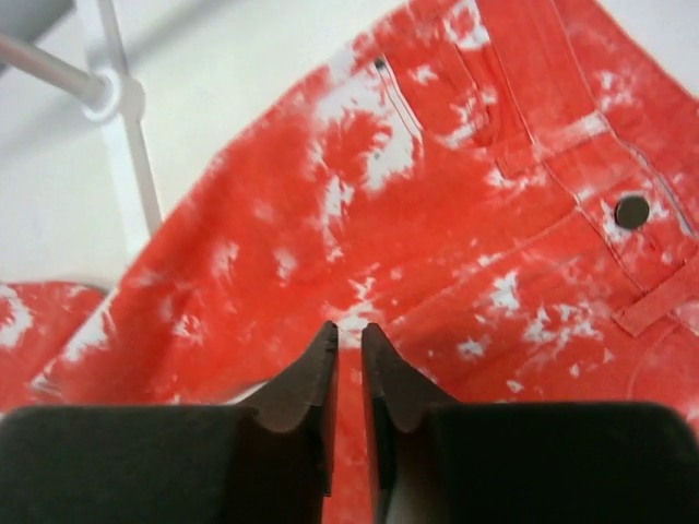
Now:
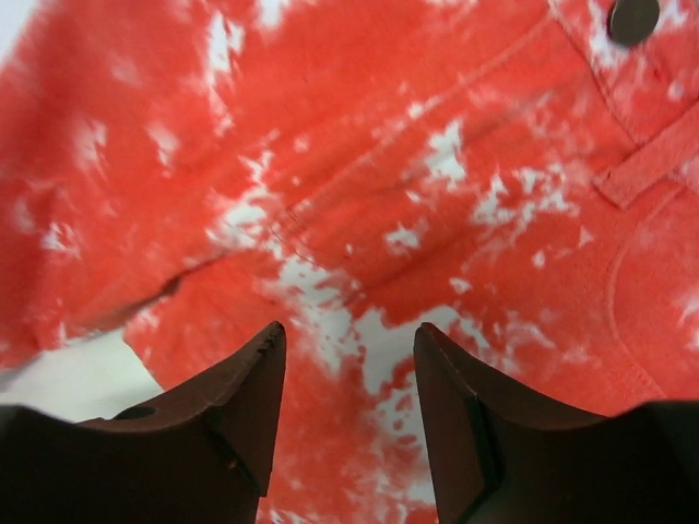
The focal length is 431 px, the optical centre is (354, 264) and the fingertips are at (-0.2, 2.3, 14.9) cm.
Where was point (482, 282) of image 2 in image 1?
[531, 385]
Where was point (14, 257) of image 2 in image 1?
[153, 339]
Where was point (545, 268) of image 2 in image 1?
[579, 377]
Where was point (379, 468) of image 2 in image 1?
out of view
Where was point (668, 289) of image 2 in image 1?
[674, 399]
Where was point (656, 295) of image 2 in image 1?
[665, 402]
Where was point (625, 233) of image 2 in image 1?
[637, 355]
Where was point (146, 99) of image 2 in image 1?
[276, 231]
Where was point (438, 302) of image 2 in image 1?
[498, 398]
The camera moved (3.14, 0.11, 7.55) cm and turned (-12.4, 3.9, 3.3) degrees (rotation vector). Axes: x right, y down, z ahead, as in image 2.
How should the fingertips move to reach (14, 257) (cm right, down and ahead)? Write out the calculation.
Same point in image 1: (153, 339)
Lens distortion: small
With the camera's turn undone = (153, 339) rotated by (12.4, -3.9, -3.3) degrees = (122, 258)
Disparity in x = 122 - 14 = 108 px
Pixels from centre = 122 - 354 = -232 px
Depth = (focal length · move right - pixels from centre · move ahead) / disparity = (431 · 3.14 - (-232) · 7.55) / 108 = (1353.34 - (-1751.6)) / 108 = 3104.94 / 108 = 28.7 cm
Right of the camera ≈ -23.0 cm
Down from the camera ≈ -0.5 cm
From the fingertips = (right, down, depth) - fingertips = (-23.0, -0.5, 28.7) - (-0.2, 2.3, 14.9) = (-22.8, -2.8, 13.8) cm
Between the fingers? no
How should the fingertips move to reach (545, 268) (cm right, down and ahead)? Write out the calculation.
Same point in image 1: (579, 377)
Lens distortion: small
With the camera's turn undone = (579, 377) rotated by (12.4, -3.9, -3.3) degrees = (540, 268)
Disparity in x = 540 - 545 = -5 px, too small to triangulate
Estimated depth ≈ 16.8 cm
Right of the camera = (x - centre x) · depth / focal length = (545 - 354) · 16.8 / 431 = 7.4 cm
Down from the camera = (y - centre y) · depth / focal length = (268 - 264) · 16.8 / 431 = 0.2 cm
From the fingertips = (right, down, depth) - fingertips = (7.4, 0.2, 16.8) - (-0.2, 2.3, 14.9) = (7.6, -2.1, 1.9) cm
Between the fingers? no
